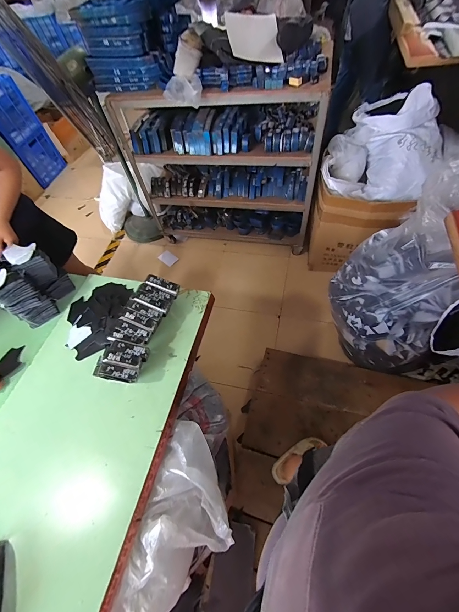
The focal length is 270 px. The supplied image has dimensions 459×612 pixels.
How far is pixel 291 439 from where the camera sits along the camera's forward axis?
46.59 inches

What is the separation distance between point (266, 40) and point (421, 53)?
656 mm

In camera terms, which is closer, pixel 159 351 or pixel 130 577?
pixel 130 577

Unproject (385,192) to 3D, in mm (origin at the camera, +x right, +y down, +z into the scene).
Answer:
(766, -559, 1305)

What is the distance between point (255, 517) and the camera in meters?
1.07

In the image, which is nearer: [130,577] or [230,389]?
[130,577]

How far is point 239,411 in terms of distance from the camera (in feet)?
4.69

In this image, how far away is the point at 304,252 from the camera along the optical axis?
1.94 metres

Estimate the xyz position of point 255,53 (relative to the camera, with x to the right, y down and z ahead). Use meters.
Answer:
(0.111, -1.091, 1.147)

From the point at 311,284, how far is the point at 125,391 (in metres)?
1.31

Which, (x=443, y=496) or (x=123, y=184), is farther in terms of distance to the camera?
(x=123, y=184)

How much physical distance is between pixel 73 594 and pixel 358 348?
4.144ft

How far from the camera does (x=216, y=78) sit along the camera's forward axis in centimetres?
116.6

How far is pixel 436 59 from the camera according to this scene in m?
1.10

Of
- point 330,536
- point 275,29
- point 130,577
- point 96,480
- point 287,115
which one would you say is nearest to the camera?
point 330,536

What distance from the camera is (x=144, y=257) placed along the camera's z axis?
2.09 meters

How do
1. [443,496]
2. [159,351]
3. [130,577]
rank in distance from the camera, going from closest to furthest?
[443,496] < [130,577] < [159,351]

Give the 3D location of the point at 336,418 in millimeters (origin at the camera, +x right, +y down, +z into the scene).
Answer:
(487, 516, 1216)

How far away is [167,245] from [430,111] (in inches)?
68.39

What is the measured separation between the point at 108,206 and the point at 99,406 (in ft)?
6.29

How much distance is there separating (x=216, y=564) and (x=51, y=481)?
0.71 m

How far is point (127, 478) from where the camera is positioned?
686 mm

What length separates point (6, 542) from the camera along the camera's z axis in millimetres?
628
